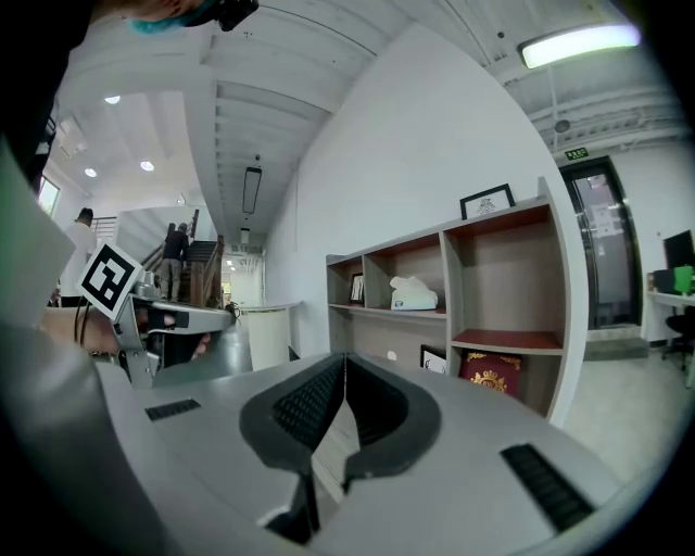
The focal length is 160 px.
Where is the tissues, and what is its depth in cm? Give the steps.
Pixel: (414, 293)
Opposite edges: (392, 293), (436, 293)
Apparent size = 436 − 392 = 44 px
Real size ≈ 12.9 cm
Distance from the camera = focal length × real size ÷ apparent size = 160 × 12.9 ÷ 44 = 46.9 cm
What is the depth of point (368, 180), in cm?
75.4
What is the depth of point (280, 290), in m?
2.320
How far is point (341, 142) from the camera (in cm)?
97.3
